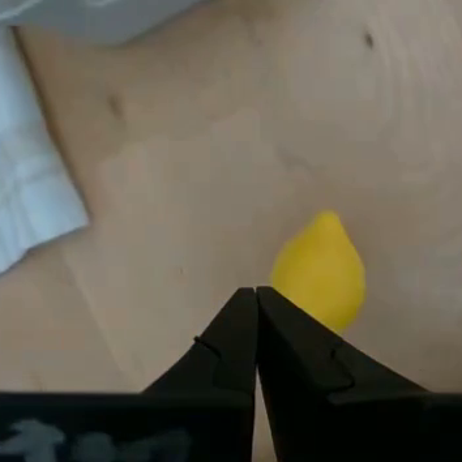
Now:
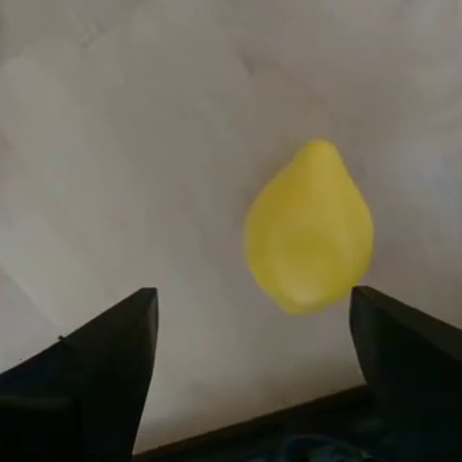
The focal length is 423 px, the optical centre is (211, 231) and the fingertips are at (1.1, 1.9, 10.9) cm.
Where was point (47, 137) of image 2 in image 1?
[140, 199]
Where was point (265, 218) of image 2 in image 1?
[290, 266]
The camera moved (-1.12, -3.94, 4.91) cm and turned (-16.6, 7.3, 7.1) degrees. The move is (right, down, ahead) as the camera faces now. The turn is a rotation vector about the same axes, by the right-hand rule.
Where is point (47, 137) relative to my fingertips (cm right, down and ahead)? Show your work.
Match in image 1: (140, 199)
Lens distortion: small
With the camera's turn undone = (140, 199) rotated by (16.6, -7.3, -7.1) degrees = (64, 80)
Shift in y = 80 - 137 = -57 px
Pixels from centre = 80 - 231 = -151 px
Depth = (focal length × move down - pixels from centre × move ahead) / shift = (423 × (-3.94) - (-151) × 4.91) / (-57) = (-1666.62 - (-741.41)) / (-57) = -925.21 / (-57) = 16.2 cm
Right of the camera = (x - centre x) × depth / focal length = (47 - 211) × 16.2 / 423 = -6.3 cm
Down from the camera = (y - centre y) × depth / focal length = (137 - 231) × 16.2 / 423 = -3.6 cm
From the fingertips = (right, down, depth) - fingertips = (-6.3, -3.6, 16.2) - (1.1, 1.9, 10.9) = (-7.4, -5.5, 5.3) cm
Between the fingers? no
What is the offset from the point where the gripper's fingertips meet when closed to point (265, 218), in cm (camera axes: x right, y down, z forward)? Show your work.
Match in image 1: (290, 266)
Lens distortion: small
With the camera's turn undone = (290, 266) rotated by (16.6, -7.3, -7.1) degrees = (232, 136)
Shift in y = 136 - 218 = -82 px
Pixels from centre = 136 - 231 = -95 px
Depth = (focal length × move down - pixels from centre × move ahead) / shift = (423 × (-3.94) - (-95) × 4.91) / (-82) = (-1666.62 - (-466.45)) / (-82) = -1200.17 / (-82) = 14.6 cm
Right of the camera = (x - centre x) × depth / focal length = (265 - 211) × 14.6 / 423 = 1.9 cm
Down from the camera = (y - centre y) × depth / focal length = (218 - 231) × 14.6 / 423 = -0.4 cm
From the fingertips = (right, down, depth) - fingertips = (1.9, -0.4, 14.6) - (1.1, 1.9, 10.9) = (0.8, -2.3, 3.7) cm
Between the fingers? no
